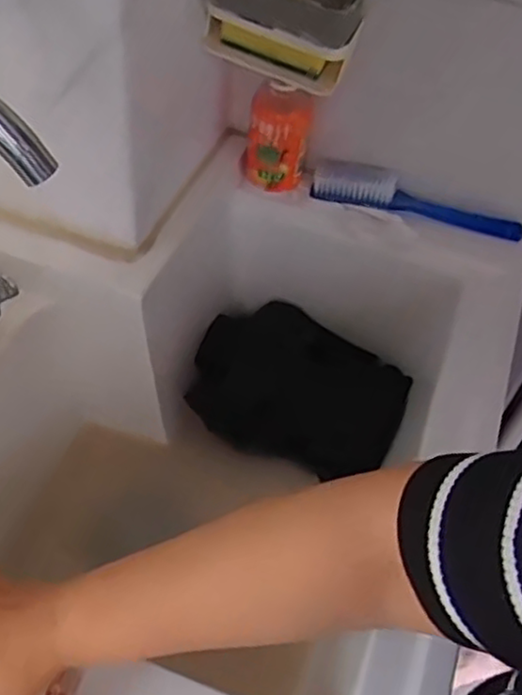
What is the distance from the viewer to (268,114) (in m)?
0.720

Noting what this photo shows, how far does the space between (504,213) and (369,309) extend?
0.582 feet

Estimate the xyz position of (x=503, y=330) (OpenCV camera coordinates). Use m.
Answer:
(0.263, -0.019, 0.748)

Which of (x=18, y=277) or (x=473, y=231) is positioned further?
(x=473, y=231)

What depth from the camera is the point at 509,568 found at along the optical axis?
307 mm

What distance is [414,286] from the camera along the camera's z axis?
748 millimetres

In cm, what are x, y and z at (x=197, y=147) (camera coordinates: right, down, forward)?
(-7.2, -22.7, 77.0)

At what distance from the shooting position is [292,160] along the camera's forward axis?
729 millimetres

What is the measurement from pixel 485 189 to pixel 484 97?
0.107 metres

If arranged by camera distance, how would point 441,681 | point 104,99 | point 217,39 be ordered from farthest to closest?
point 217,39 > point 104,99 > point 441,681

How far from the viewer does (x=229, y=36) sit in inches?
24.45

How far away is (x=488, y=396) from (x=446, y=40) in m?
0.381

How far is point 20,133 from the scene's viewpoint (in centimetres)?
38.7

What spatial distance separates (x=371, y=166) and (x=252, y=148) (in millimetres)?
132

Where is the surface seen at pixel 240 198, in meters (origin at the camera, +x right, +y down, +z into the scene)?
(-0.024, -0.169, 0.775)

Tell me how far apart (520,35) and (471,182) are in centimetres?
16.1

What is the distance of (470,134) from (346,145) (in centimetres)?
12.9

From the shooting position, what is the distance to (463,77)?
63.7 centimetres

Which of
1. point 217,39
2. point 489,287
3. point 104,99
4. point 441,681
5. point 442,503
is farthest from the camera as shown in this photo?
point 489,287

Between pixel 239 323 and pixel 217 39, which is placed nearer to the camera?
pixel 217 39

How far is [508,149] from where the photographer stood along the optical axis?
2.222 ft

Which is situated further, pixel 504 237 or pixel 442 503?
pixel 504 237

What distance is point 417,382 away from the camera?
2.588 ft
